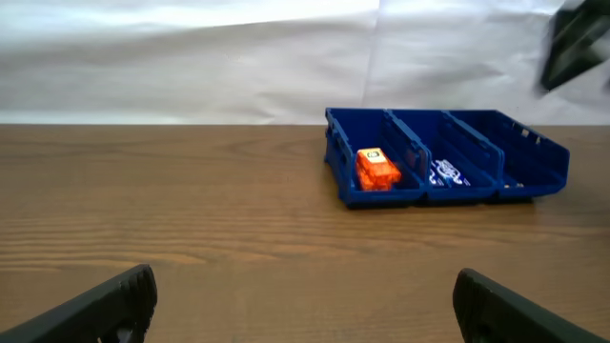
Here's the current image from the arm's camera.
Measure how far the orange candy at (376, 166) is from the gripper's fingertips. 327 millimetres
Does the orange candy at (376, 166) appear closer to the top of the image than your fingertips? yes
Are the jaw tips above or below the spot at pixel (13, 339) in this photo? above
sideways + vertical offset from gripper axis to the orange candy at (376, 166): right: 83 millimetres, down: 99 millimetres
